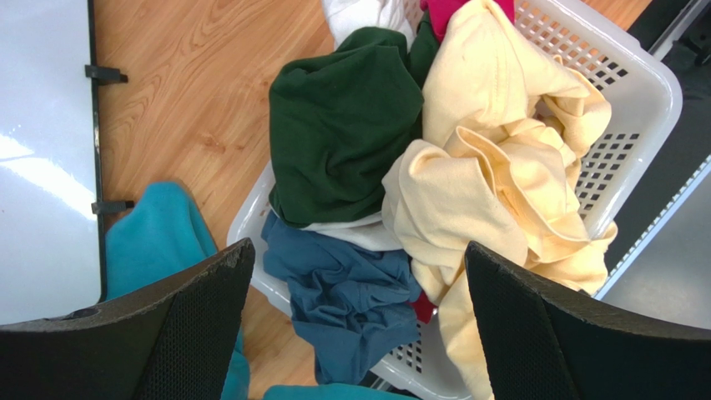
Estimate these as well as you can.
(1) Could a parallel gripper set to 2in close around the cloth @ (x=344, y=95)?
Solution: No
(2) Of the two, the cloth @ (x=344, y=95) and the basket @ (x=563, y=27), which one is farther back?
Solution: The farther one is the basket.
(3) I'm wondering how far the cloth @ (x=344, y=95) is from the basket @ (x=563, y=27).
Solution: Approximately 8.3in.
